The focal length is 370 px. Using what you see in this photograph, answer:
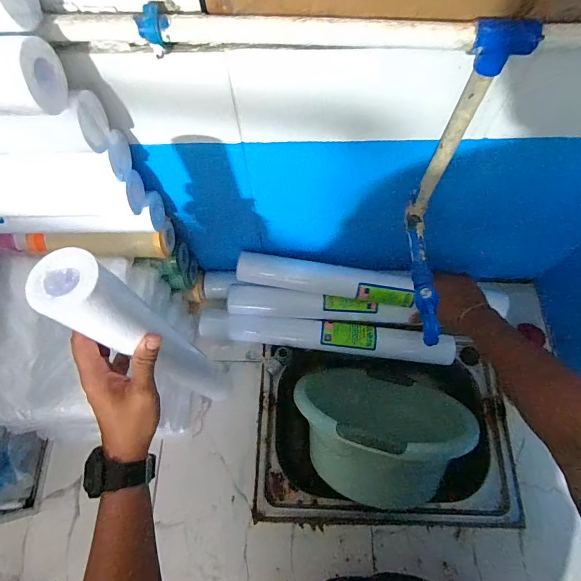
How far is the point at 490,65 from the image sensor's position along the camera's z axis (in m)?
0.349

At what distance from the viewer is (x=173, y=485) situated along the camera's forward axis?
27.25 inches

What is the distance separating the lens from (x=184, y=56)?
1.214 feet

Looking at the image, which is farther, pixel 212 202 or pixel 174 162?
pixel 212 202

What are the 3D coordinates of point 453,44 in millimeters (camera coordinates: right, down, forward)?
(146, -221, 336)

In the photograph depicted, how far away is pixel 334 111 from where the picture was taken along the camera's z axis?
17.20 inches

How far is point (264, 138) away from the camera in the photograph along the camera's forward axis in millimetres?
469

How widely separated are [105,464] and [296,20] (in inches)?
18.17

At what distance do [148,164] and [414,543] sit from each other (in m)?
0.753

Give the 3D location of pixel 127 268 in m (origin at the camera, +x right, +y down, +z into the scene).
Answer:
(-0.254, -0.034, 0.583)

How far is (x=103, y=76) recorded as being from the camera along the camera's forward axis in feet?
1.268

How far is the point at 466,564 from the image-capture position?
0.635 metres

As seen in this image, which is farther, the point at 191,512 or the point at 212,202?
the point at 191,512

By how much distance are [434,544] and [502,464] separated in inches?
7.66

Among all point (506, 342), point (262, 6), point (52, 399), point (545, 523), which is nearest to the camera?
point (262, 6)

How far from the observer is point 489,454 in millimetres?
712

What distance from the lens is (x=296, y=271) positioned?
2.383ft

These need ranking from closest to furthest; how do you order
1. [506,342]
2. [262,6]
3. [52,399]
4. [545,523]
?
[262,6]
[506,342]
[52,399]
[545,523]

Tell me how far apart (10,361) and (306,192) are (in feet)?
1.670

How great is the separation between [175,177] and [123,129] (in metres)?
0.097

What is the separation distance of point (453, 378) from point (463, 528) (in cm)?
27.0

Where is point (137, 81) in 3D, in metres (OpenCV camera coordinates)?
(-0.161, -0.219, 0.392)

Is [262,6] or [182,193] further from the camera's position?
[182,193]
